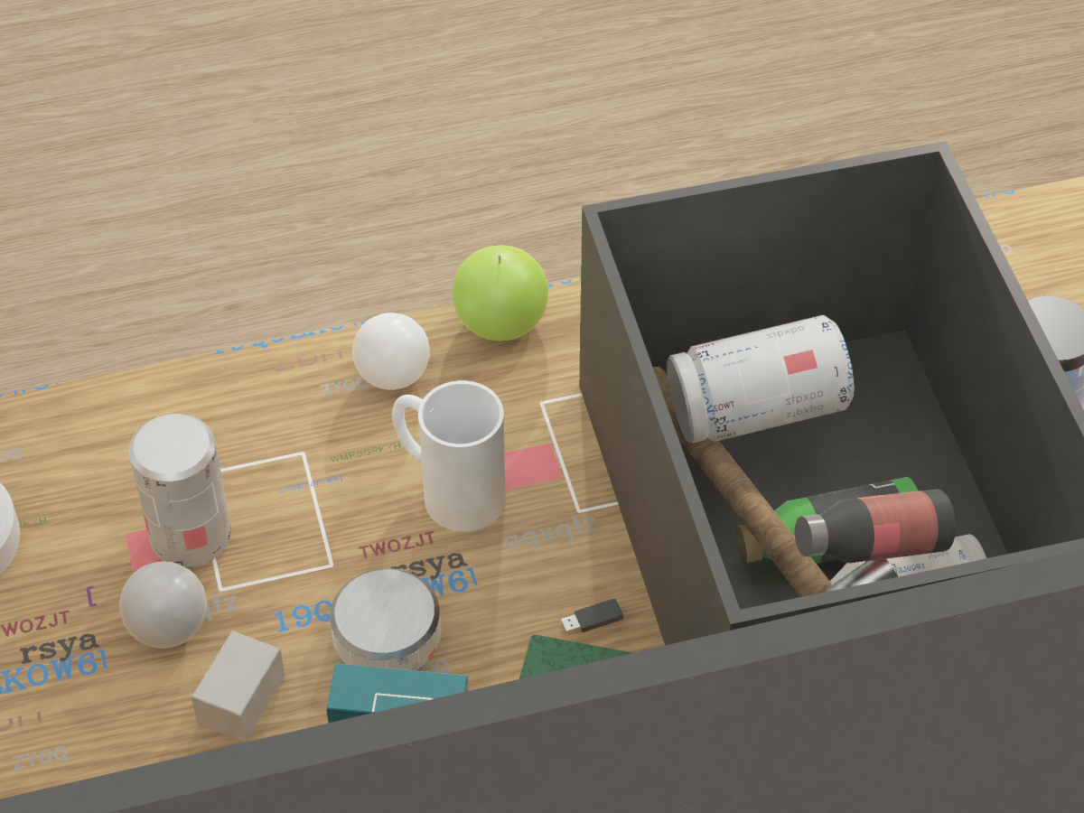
The image puts the spot at (705, 168) at a depth of 9.8 feet.
The image puts the block @ (238, 686) at a depth of 5.5 feet.
The image puts the ball @ (163, 604) at a depth of 5.6 feet.
